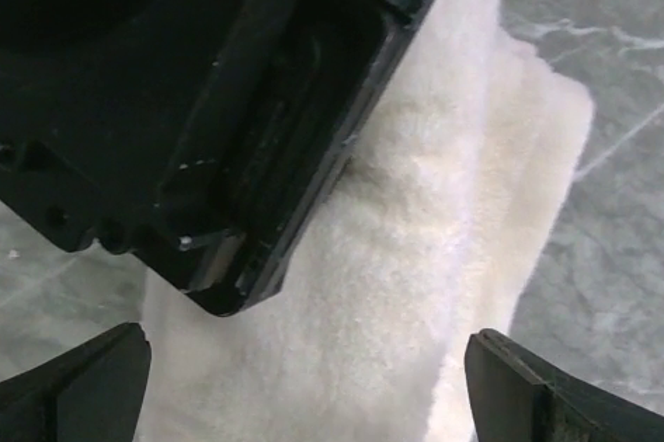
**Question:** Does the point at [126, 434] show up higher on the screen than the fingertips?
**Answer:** No.

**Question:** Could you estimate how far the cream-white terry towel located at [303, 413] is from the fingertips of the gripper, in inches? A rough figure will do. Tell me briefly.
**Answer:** Measured from the fingertips, the cream-white terry towel located at [303, 413] is 1 in away.

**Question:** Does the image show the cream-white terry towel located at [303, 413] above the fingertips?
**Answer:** No.

